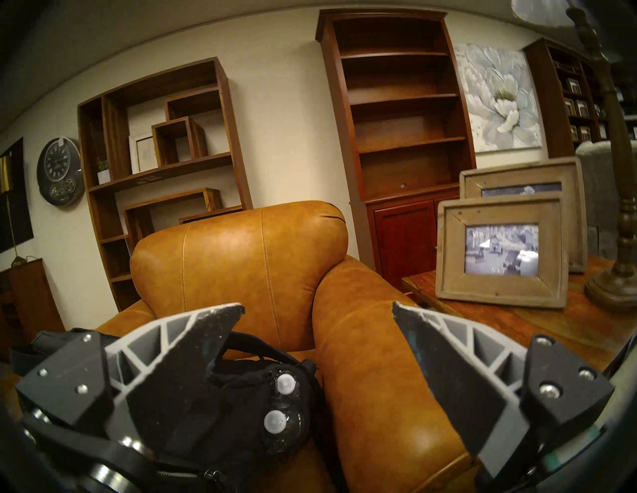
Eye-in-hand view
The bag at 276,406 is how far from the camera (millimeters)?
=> I'd say 284 millimeters.
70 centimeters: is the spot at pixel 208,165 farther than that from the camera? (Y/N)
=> Y.
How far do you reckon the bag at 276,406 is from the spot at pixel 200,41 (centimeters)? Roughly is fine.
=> I'd say 232 centimeters.
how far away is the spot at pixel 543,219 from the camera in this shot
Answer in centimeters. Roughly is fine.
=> 45 centimeters or so.
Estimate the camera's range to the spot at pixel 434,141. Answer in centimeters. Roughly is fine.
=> I'd estimate 168 centimeters.
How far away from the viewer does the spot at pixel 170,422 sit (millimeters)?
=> That's 64 millimeters.
